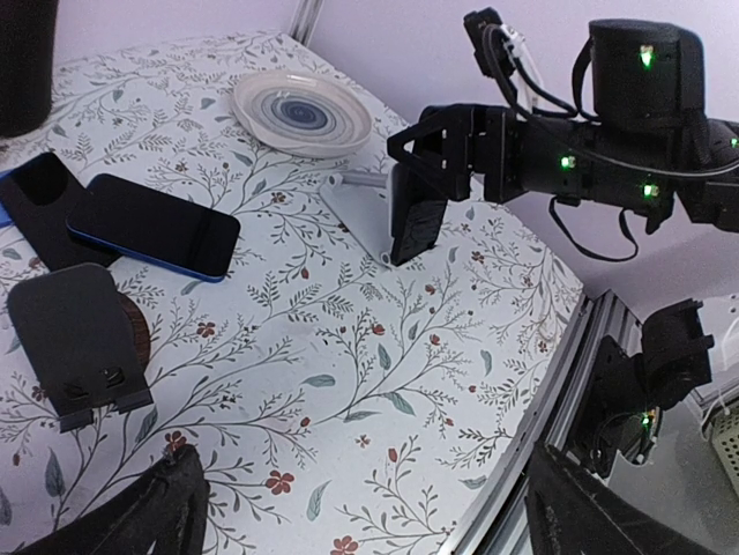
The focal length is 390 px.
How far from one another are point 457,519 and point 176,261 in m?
0.30

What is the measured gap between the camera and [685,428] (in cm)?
42.5

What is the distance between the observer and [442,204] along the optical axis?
1.205 feet

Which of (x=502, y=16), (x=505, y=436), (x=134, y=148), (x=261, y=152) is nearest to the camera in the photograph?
(x=505, y=436)

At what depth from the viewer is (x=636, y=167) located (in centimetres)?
19.0

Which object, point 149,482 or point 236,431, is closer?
point 149,482

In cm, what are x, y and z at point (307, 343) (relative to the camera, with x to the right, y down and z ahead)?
(-4.5, 5.6, 30.2)

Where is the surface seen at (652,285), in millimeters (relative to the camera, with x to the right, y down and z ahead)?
(443, 20, 498)

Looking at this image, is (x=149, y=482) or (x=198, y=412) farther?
(x=198, y=412)

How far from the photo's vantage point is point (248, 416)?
250mm

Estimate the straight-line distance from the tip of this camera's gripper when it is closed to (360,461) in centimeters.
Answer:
18.6

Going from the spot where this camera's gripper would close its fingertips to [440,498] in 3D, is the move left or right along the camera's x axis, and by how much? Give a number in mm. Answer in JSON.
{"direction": "right", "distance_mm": 56}

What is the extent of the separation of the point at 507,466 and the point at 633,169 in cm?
25.6

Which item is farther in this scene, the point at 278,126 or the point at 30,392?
the point at 278,126

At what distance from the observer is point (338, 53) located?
0.67 metres

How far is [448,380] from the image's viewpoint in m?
0.33

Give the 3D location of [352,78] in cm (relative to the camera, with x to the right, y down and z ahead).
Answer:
(-2.4, -36.0, 67.3)

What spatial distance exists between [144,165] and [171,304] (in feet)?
0.54

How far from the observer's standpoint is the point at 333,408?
0.28 metres

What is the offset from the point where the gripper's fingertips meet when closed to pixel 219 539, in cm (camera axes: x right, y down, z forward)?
(-9.0, 11.3, 10.0)

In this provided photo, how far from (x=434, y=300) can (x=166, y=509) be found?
1.092ft

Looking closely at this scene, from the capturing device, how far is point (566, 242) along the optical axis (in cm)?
55.7

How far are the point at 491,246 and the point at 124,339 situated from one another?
411 millimetres

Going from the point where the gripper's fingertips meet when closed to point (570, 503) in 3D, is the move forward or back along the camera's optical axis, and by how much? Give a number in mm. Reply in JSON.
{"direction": "back", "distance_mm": 25}

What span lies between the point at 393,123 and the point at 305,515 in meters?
0.53

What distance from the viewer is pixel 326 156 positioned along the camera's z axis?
1.444 ft

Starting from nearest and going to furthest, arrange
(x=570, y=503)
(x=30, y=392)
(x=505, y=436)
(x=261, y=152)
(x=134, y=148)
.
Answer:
1. (x=570, y=503)
2. (x=30, y=392)
3. (x=505, y=436)
4. (x=134, y=148)
5. (x=261, y=152)
